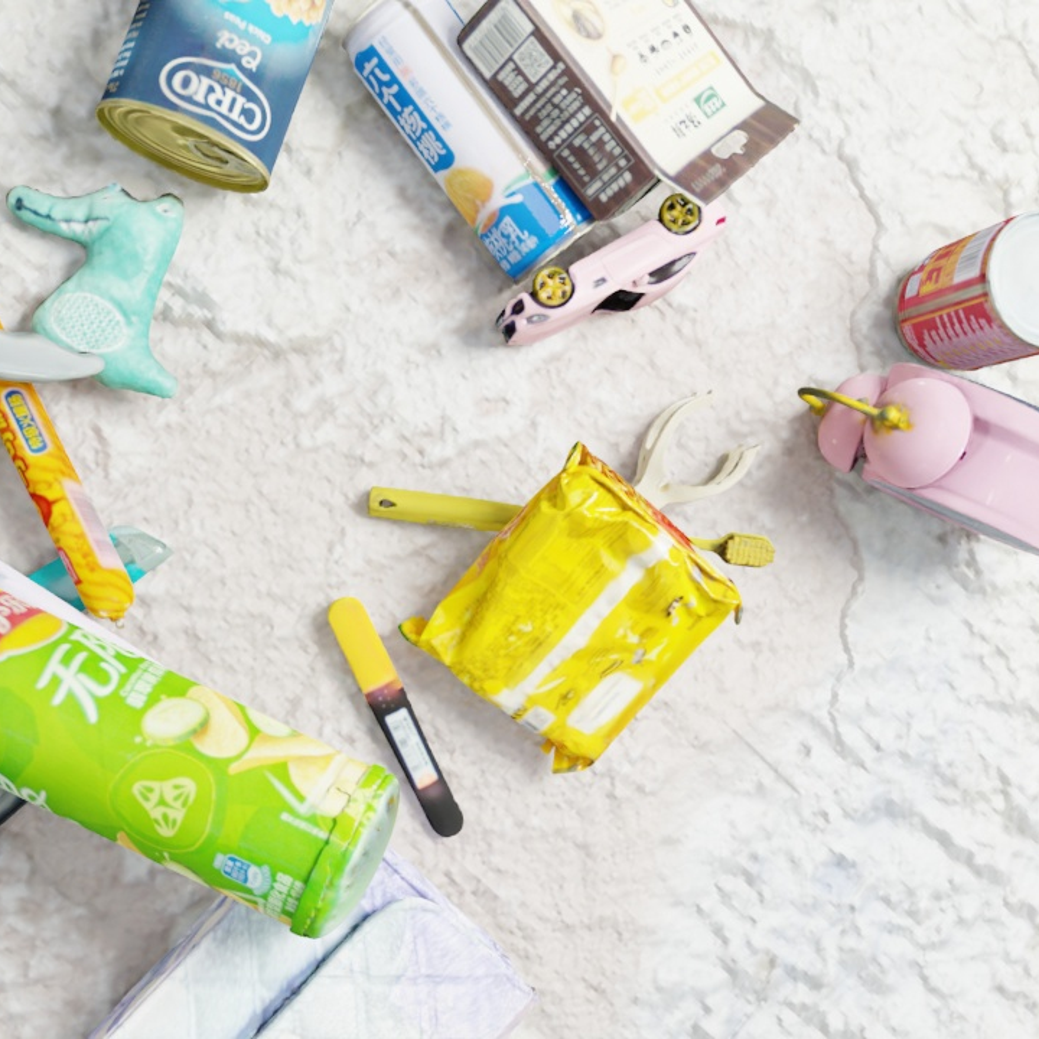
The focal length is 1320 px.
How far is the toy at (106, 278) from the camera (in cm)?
57.5
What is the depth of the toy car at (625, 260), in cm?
62.2
